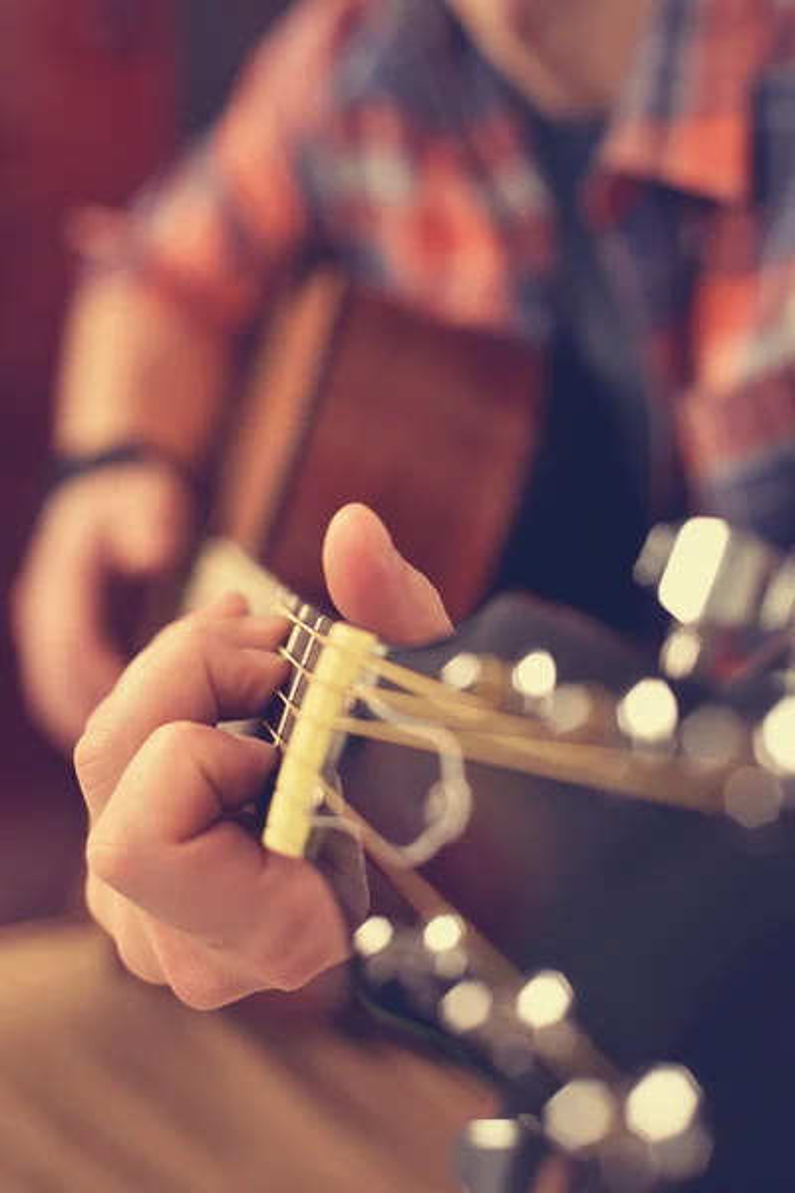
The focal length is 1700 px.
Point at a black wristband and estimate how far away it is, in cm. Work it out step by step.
Location: (108, 460)
Edges: (48, 472), (177, 460)
Size in the image = sqrt((177 - 48)^2 + (472 - 460)^2) = 130 px
Actual size: about 6.5 cm
Depth = focal length * actual size / size in the image = 1700 * 6.5 / 130 = 85.0 cm
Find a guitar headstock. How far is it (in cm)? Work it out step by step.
Location: (537, 1058)
Edges: (358, 931), (696, 1174)
Size in the image = sqrt((696 - 358)^2 + (1174 - 931)^2) = 416 px
Actual size: about 8.6 cm
Depth = focal length * actual size / size in the image = 1700 * 8.6 / 416 = 35.1 cm
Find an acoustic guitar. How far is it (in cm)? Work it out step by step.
Location: (376, 440)
Edges: (233, 416), (527, 464)
Size in the image = sqrt((527 - 233)^2 + (464 - 416)^2) = 298 px
Actual size: about 12.0 cm
Depth = focal length * actual size / size in the image = 1700 * 12.0 / 298 = 68.5 cm
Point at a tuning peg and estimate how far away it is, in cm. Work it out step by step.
Location: (708, 573)
Edges: (638, 559), (768, 585)
Size in the image = sqrt((768 - 638)^2 + (585 - 559)^2) = 133 px
Actual size: about 2.7 cm
Depth = focal length * actual size / size in the image = 1700 * 2.7 / 133 = 34.5 cm
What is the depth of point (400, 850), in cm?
35.9
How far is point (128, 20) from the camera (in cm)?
104.9
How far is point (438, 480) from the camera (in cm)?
66.5
